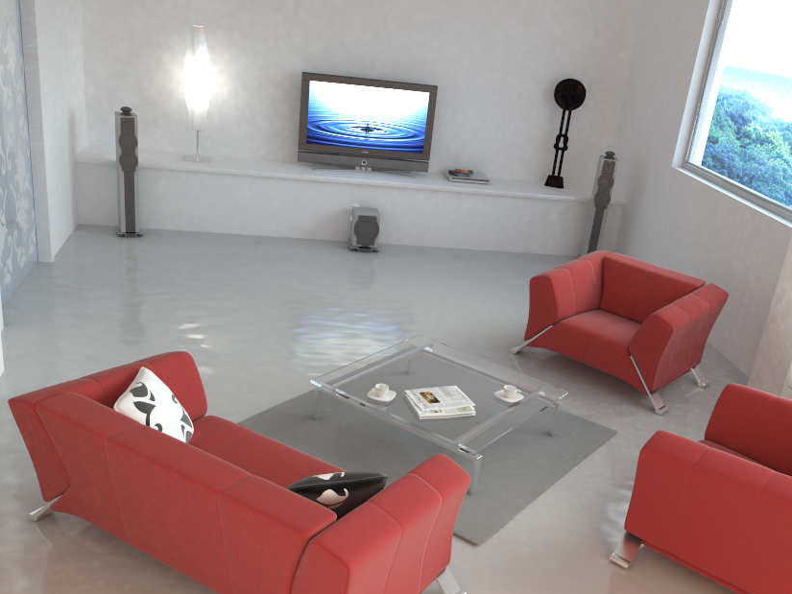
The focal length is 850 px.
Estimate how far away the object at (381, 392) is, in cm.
491.7
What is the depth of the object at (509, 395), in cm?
510.4
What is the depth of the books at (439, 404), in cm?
493.0
